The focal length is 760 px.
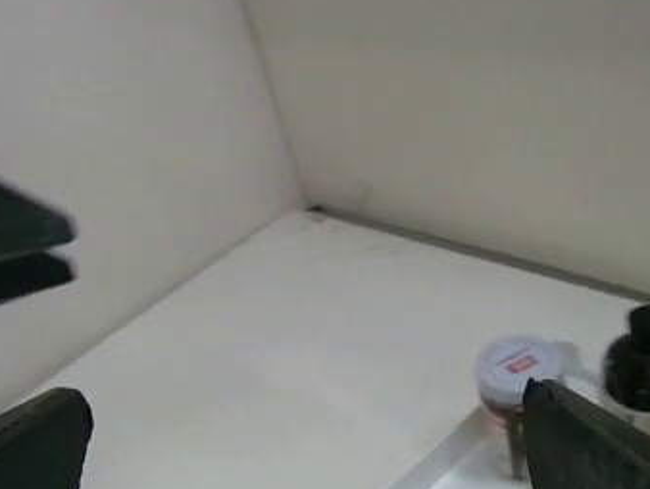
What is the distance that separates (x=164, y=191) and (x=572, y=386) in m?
0.505

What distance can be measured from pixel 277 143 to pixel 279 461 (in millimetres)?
475

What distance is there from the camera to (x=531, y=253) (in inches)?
31.46

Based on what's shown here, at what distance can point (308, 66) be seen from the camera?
892 mm

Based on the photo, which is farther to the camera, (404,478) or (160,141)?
(160,141)

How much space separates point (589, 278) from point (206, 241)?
1.485ft

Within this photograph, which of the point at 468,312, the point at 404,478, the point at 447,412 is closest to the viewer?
the point at 404,478

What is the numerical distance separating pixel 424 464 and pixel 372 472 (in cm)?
5.7

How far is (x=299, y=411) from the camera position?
26.92 inches

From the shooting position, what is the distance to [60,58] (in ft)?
2.554

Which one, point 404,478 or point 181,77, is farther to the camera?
point 181,77

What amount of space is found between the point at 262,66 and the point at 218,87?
0.231 ft

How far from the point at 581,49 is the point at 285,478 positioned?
434 mm

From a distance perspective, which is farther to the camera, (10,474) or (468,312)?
(468,312)

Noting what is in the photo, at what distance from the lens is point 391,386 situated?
683 millimetres

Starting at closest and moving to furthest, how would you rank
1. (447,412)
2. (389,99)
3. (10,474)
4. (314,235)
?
1. (10,474)
2. (447,412)
3. (389,99)
4. (314,235)

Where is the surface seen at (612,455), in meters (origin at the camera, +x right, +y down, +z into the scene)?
(0.039, 0.029, 0.101)

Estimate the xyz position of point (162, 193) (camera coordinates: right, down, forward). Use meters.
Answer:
(-0.188, -0.058, 0.888)

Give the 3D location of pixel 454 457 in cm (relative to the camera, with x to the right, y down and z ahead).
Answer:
(10.1, 16.5, 58.0)

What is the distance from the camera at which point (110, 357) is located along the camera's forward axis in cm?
82.7

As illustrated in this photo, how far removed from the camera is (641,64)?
615 mm

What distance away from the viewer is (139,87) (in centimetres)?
84.5

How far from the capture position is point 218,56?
907 millimetres
